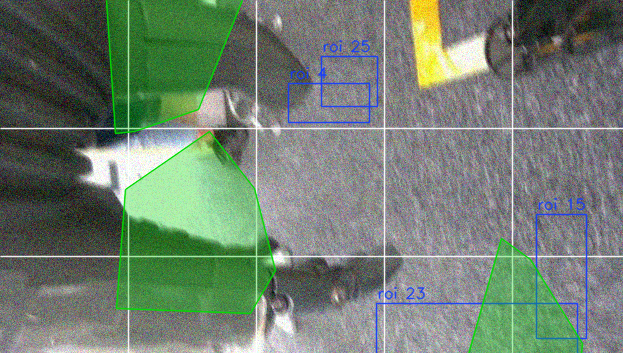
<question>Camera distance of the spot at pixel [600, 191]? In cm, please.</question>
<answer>Approximately 46.3 centimeters.</answer>
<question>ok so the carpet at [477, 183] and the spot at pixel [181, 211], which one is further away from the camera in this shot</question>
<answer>The spot at pixel [181, 211].</answer>
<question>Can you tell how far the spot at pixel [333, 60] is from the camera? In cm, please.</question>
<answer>Approximately 89.3 centimeters.</answer>
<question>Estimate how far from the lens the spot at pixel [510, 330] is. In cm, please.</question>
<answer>Approximately 59.0 centimeters.</answer>
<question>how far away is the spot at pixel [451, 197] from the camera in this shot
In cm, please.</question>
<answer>Approximately 65.5 centimeters.</answer>
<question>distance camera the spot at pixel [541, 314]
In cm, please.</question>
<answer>Approximately 54.4 centimeters.</answer>
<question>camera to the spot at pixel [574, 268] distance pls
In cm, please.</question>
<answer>Approximately 49.9 centimeters.</answer>
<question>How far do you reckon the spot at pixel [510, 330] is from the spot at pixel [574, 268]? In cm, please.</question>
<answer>Approximately 17.5 centimeters.</answer>
